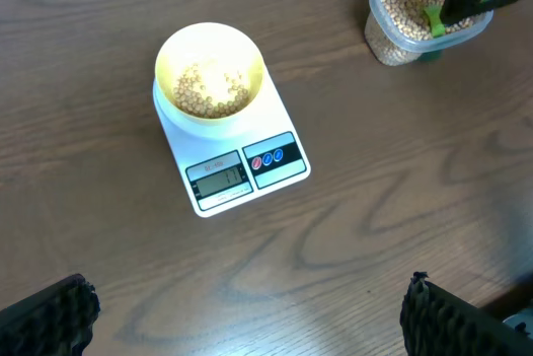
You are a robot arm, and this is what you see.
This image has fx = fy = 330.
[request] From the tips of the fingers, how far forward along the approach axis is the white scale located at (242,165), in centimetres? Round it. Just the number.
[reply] 30
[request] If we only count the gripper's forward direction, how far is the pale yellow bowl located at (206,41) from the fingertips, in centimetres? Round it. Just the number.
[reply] 34
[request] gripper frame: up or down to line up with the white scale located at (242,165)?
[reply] down
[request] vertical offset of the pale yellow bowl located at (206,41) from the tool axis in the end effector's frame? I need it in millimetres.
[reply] up: 52
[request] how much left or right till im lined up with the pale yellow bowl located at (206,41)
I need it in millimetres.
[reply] left: 54
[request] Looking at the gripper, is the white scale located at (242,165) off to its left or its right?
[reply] left
